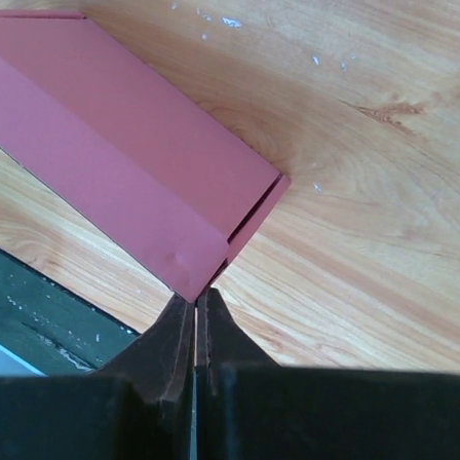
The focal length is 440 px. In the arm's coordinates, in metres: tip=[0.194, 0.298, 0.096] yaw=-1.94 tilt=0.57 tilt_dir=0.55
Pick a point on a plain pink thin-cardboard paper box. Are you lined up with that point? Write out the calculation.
Plain pink thin-cardboard paper box: at (88, 118)
Where the gripper would land: (263, 198)
Offset right in the image ≈ -0.038 m
Offset up in the image ≈ 0.054 m
Image right, in the arm's axes = (cos(yaw), sin(yaw)) = (cos(-1.94), sin(-1.94)) = (-0.361, -0.933)
Image up, in the arm's axes = (-sin(yaw), cos(yaw)) = (0.933, -0.361)
Move = offset right × image right + offset up × image up = -0.038 × (-0.361, -0.933) + 0.054 × (0.933, -0.361) = (0.064, 0.016) m
Target = tip + move = (0.194, 0.298) + (0.064, 0.016) = (0.258, 0.314) m
Length of the move = √(0.064² + 0.016²) = 0.066 m
Lined up (within 0.02 m)? 0.066 ≥ 0.02, so no
